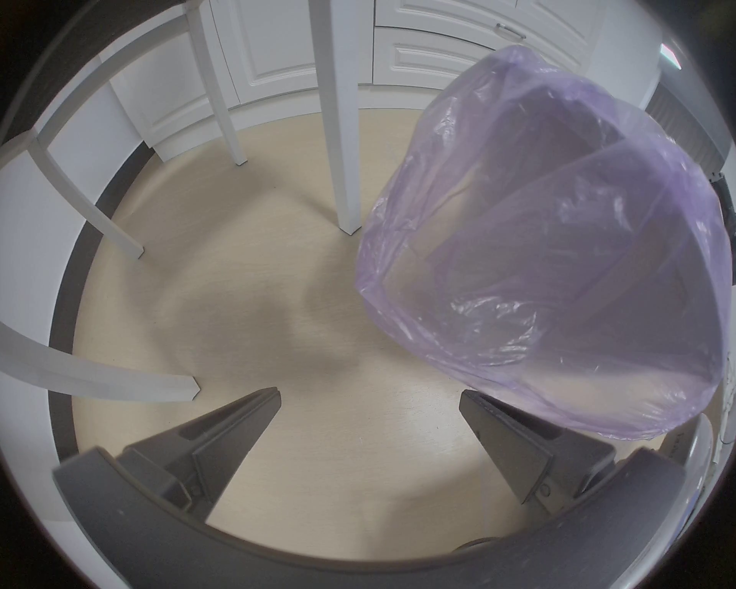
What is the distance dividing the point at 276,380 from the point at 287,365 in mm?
24

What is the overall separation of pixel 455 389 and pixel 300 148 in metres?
0.57

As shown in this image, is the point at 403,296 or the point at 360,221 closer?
the point at 403,296

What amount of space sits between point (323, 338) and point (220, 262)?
218mm

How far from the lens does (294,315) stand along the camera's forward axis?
24.8 centimetres

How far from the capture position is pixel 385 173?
35.5 cm

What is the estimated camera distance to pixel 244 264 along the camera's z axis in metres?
0.28

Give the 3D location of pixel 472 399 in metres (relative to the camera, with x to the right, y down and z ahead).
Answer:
(0.049, 0.049, 0.080)

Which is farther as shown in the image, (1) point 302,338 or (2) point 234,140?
(2) point 234,140

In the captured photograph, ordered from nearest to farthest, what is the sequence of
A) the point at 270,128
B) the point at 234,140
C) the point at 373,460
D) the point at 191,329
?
the point at 373,460 < the point at 191,329 < the point at 234,140 < the point at 270,128

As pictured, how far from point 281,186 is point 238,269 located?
18.8 centimetres

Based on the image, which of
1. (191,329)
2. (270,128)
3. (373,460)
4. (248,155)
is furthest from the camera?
(270,128)

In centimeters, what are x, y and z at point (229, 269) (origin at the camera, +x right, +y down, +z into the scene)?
(-21.8, -4.1, 27.3)

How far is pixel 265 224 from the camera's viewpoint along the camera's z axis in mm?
304

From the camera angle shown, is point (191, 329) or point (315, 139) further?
point (315, 139)

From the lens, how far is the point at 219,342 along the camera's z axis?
23.2 centimetres

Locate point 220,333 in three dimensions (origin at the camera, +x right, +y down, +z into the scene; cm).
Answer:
(-20.6, 5.4, 23.6)

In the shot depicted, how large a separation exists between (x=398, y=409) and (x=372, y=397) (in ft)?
0.11

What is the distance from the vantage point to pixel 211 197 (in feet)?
1.11

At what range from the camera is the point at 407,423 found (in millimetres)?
202

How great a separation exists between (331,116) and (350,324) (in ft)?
0.73

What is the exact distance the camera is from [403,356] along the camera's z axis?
0.759 ft

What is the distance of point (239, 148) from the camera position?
0.35 metres
